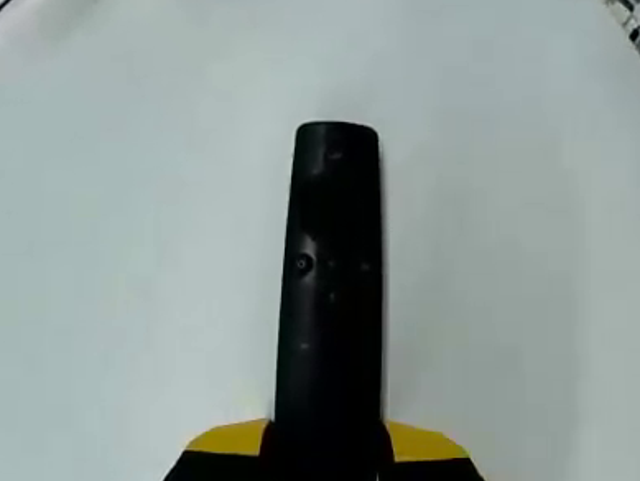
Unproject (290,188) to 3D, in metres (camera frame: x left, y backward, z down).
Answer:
(0.012, -0.139, -0.021)

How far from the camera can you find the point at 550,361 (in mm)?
125

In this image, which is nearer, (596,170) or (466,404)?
(466,404)

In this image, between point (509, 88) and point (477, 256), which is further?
point (509, 88)

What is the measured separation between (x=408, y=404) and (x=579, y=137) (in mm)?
187

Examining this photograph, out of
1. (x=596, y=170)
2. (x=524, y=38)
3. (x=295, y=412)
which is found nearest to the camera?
(x=295, y=412)

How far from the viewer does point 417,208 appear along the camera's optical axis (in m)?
0.150

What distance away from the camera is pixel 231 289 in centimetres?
13.9

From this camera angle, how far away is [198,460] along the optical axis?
75 millimetres

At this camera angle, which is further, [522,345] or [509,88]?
[509,88]

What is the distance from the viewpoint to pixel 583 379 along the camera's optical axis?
0.396ft

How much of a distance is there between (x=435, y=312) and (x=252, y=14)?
219mm

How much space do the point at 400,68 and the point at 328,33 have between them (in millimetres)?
53

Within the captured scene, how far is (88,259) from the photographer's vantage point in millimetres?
145

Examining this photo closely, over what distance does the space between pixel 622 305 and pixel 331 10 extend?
255 mm

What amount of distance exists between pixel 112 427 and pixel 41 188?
144mm

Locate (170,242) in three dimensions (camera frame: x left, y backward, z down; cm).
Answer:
(6.7, -14.6, 0.1)

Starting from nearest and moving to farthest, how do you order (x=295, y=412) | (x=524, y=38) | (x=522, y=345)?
1. (x=295, y=412)
2. (x=522, y=345)
3. (x=524, y=38)

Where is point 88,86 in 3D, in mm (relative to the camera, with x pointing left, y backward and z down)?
(163, -186, -108)

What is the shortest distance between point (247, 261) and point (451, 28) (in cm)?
20.3

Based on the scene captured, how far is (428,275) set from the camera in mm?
140

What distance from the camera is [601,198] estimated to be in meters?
0.152

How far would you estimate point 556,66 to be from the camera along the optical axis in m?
0.188
